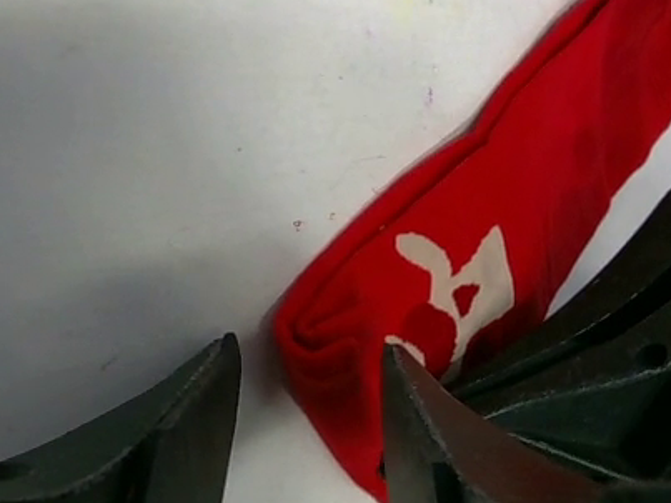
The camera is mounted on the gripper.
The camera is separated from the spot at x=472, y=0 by 191 millimetres.
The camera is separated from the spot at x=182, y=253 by 138 millimetres.
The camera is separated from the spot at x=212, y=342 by 148 millimetres.
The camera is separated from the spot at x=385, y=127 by 175 millimetres.
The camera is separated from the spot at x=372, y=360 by 165 millimetres.
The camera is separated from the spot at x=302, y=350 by 156 millimetres.
